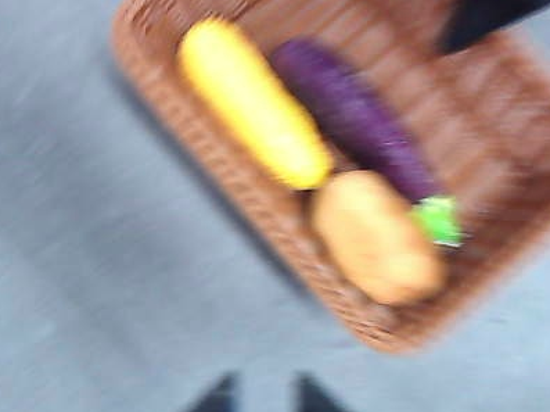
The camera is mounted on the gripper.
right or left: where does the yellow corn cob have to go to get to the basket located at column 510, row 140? right
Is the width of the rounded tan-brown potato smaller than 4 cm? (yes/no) No.
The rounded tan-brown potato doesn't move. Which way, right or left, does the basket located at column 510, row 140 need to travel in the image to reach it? left
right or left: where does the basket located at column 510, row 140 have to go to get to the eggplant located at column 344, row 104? left
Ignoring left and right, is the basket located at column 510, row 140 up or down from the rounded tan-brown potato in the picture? up
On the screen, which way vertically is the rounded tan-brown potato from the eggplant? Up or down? down
